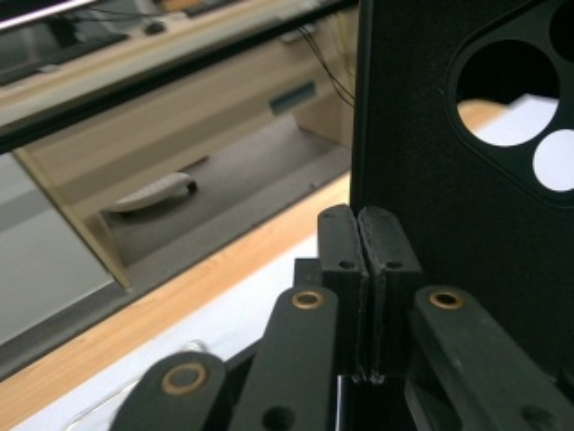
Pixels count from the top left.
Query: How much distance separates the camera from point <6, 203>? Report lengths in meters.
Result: 1.183 meters.
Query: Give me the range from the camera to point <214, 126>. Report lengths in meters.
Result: 1.442 meters.
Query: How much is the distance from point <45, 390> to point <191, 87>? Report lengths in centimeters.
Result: 111.6 centimeters.
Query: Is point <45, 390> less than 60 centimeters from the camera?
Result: Yes.
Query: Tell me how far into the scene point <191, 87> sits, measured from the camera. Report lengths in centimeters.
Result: 133.5 centimeters.
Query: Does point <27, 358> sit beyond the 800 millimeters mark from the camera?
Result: Yes.
